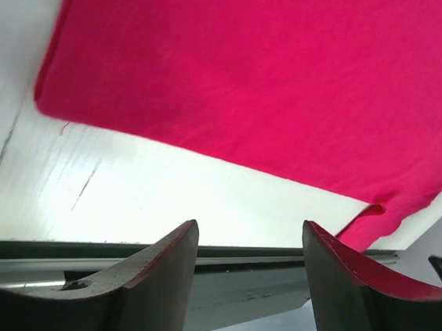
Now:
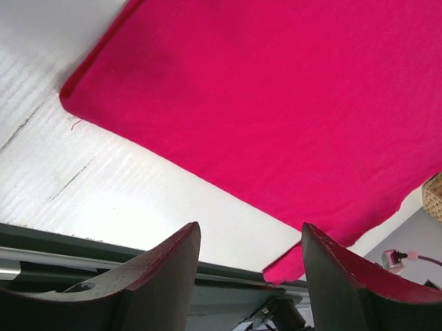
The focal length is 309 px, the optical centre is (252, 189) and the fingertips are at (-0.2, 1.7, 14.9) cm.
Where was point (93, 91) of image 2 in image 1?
[68, 86]
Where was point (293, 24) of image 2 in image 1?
out of view
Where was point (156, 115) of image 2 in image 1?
[155, 100]
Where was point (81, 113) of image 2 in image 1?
[62, 113]
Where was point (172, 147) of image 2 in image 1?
[186, 133]
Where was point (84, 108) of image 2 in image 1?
[63, 107]
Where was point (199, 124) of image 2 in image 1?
[211, 101]
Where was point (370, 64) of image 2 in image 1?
out of view
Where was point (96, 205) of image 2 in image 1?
[121, 207]
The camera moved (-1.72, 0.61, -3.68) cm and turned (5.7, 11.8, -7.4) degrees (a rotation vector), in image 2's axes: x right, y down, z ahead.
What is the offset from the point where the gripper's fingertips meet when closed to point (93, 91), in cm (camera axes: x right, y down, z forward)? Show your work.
Match in image 1: (68, 86)
Lens distortion: small
With the camera's turn undone = (68, 86) rotated by (-5.7, -11.8, 7.4) degrees = (-7, 76)
Parallax in x = -7 − 93 = -100 px
Pixels from centre = -7 − 252 = -259 px
Depth = (focal length × move right − pixels from centre × move ahead) / parallax = (309 × (-1.72) − (-259) × (-3.68)) / (-100) = (-531.48 − 953.12) / (-100) = -1484.6 / (-100) = 14.8 cm
Right of the camera = (x − centre x) × depth / focal length = (93 − 252) × 14.8 / 309 = -7.6 cm
Down from the camera = (y − centre y) × depth / focal length = (91 − 189) × 14.8 / 309 = -4.7 cm
Offset = (right, down, depth) − fingertips = (-7.6, -4.7, 14.8) − (-0.2, 1.7, 14.9) = (-7.4, -6.4, -0.1) cm
Would closing now pinch that exact spot? no
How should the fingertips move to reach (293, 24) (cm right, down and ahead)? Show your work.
Match in image 1: out of view, so can't triangulate
Estimated depth ≈ 19.3 cm
Right of the camera = (x − centre x) × depth / focal length = (293 − 252) × 19.3 / 309 = 2.6 cm
Down from the camera = (y − centre y) × depth / focal length = (24 − 189) × 19.3 / 309 = -10.3 cm
Offset = (right, down, depth) − fingertips = (2.6, -10.3, 19.3) − (-0.2, 1.7, 14.9) = (2.8, -12.0, 4.4) cm
Would closing now pinch that exact spot? no
